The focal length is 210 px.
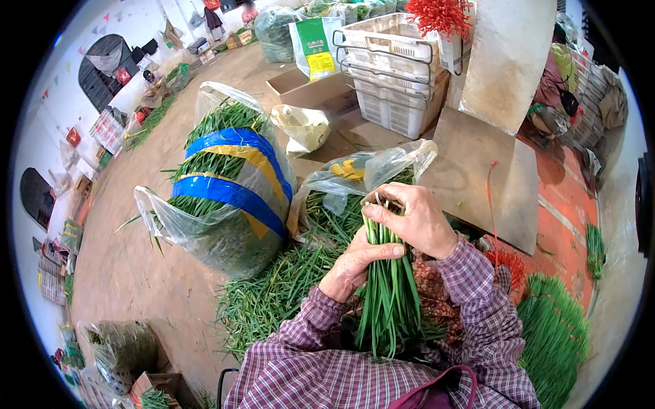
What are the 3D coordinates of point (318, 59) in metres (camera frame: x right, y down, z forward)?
(-0.091, -0.881, 1.039)

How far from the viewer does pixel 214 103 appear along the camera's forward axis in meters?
0.609

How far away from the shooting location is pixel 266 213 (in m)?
0.649

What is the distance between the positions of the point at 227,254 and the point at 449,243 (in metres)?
0.587

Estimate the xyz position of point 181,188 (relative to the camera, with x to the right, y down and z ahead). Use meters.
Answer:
(-0.441, -0.051, 0.494)

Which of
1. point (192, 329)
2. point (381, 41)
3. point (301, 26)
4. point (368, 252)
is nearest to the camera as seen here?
point (368, 252)

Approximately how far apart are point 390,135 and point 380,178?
28.49 inches

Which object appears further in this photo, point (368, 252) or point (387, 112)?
point (387, 112)

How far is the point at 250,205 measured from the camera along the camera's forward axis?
1.827 feet

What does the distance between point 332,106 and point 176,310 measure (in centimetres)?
150.4

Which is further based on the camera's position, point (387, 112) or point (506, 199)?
point (387, 112)

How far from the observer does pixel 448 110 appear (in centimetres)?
63.6

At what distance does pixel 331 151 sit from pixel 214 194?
2.575ft

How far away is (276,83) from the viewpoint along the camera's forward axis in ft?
3.634

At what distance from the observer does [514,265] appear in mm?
617

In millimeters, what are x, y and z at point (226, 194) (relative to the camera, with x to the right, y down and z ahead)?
(-271, -29, 485)

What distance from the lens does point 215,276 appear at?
91.7 centimetres

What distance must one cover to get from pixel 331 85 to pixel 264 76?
1.382 metres

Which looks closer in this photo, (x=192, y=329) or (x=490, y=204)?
(x=490, y=204)

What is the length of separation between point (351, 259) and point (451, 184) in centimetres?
40.1

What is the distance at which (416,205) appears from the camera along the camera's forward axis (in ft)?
0.791

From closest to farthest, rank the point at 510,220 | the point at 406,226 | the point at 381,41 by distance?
the point at 406,226, the point at 510,220, the point at 381,41

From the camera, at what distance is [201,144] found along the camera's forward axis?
0.551 m
